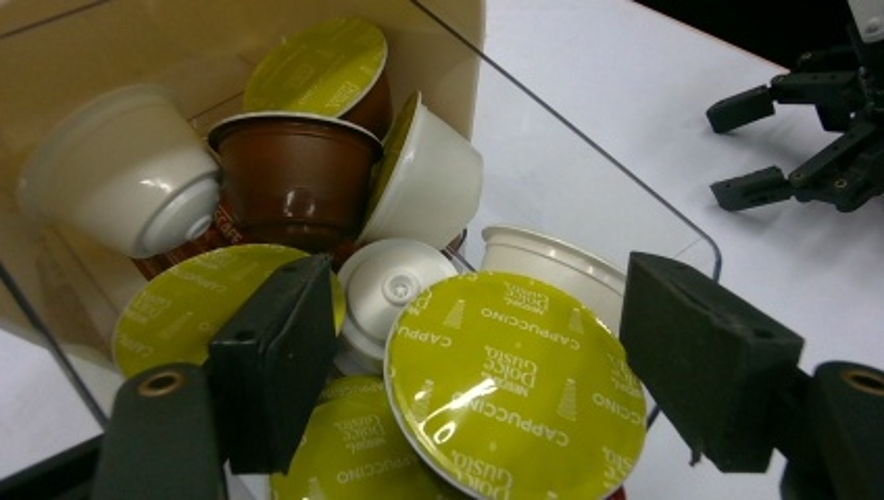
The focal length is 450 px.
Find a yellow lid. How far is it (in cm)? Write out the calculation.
Location: (518, 394)
Edges: (386, 385), (639, 385)
Span in the image = 639 − 386 = 253 px
Actual span ≈ 4.5 cm
Depth = focal length × actual span / span in the image = 450 × 4.5 / 253 = 8.0 cm
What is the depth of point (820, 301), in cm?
27.2
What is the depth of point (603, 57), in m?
0.415
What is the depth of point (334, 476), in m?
0.094
